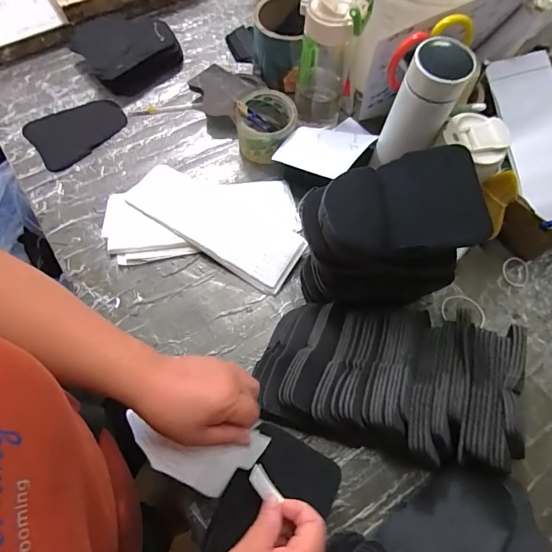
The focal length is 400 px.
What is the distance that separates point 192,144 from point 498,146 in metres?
0.437

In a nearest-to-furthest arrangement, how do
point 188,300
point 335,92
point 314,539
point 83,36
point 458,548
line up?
point 314,539, point 458,548, point 188,300, point 335,92, point 83,36

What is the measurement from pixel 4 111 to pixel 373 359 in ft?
2.252

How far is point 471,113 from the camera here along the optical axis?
0.486 m

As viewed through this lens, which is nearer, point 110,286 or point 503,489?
point 503,489

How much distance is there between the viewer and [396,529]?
43.8 centimetres

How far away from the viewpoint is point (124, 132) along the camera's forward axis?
641 mm

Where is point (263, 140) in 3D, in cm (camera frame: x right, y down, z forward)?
(-1.8, -20.1, 58.8)

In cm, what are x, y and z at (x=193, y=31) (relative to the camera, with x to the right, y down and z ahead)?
(-15.2, -45.0, 73.1)

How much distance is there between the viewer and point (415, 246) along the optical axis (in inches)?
14.79

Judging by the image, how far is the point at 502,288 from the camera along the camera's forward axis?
0.565 metres

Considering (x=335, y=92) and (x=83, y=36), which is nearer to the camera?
(x=335, y=92)

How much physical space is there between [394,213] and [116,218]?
1.287 ft

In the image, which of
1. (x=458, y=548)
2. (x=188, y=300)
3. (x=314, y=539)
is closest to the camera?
(x=314, y=539)

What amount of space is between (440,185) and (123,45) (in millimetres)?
583

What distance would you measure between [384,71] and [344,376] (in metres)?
0.419

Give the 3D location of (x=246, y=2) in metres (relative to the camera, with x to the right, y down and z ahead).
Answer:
(-0.055, -0.514, 0.748)

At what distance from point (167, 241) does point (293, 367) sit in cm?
25.6

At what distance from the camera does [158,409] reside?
1.121 feet

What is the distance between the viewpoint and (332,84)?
59.5 cm

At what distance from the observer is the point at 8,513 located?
0.651 ft

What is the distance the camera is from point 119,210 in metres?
0.575

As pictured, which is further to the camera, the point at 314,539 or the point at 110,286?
the point at 110,286
